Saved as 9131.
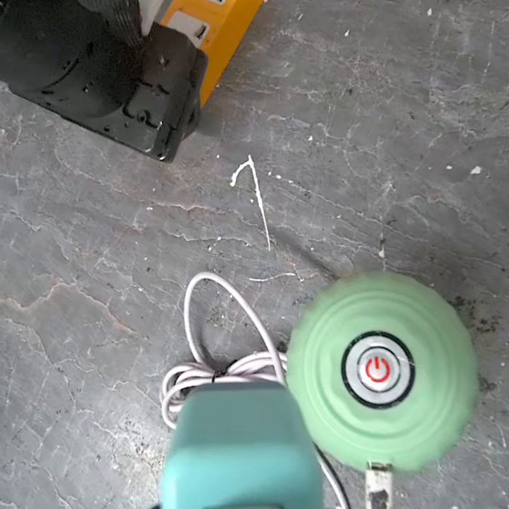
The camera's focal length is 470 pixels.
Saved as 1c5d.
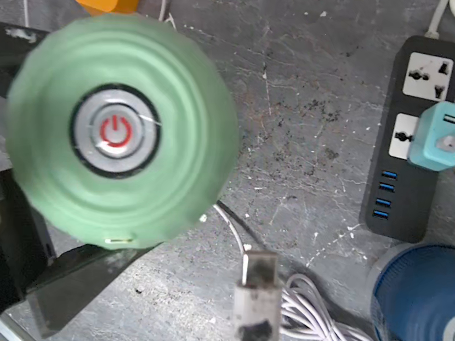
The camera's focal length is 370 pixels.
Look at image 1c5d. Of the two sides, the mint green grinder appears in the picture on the left.
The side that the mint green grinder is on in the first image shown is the right.
